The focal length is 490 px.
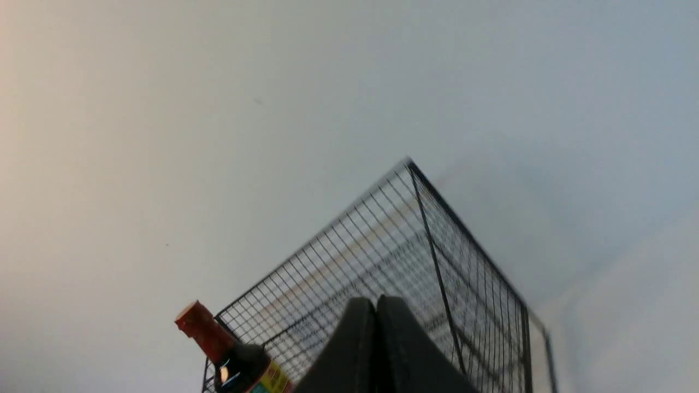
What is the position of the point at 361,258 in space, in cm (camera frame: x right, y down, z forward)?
(0.1, 6.4, 58.8)

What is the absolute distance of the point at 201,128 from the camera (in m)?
0.550

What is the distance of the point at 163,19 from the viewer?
515mm

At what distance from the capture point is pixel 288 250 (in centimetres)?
59.9

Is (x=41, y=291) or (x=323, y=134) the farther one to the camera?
(x=41, y=291)

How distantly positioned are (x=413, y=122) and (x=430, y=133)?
0.073 ft

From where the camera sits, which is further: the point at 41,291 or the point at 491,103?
the point at 41,291

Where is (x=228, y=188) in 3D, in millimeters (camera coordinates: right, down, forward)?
(-152, -20, 574)

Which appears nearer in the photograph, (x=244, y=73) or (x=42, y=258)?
(x=244, y=73)

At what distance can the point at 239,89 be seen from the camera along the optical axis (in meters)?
0.531

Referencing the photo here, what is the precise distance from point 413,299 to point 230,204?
24.4 centimetres

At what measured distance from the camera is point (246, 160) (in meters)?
0.560

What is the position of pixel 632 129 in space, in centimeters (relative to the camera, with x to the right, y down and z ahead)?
(28.4, -7.9, 52.0)

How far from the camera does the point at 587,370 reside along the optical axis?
1.597ft

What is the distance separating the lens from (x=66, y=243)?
0.625m

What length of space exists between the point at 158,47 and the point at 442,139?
319 millimetres

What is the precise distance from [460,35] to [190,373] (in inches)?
21.71

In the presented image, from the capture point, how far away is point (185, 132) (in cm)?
55.4

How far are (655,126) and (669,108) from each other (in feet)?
0.069

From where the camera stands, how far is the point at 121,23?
1.709 ft

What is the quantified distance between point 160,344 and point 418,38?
0.511 m
